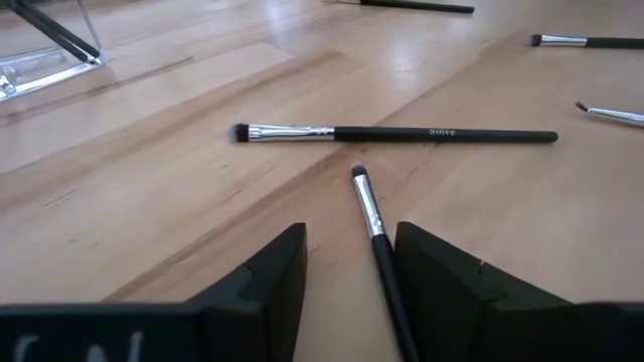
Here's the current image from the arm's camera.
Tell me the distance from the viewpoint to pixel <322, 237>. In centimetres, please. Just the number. 10.7
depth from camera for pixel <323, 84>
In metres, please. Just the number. 0.177
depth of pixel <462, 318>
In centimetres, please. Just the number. 6.7
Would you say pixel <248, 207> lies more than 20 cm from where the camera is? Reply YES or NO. NO.
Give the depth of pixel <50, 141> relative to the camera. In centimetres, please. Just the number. 14.3
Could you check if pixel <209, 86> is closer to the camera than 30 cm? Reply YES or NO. YES.
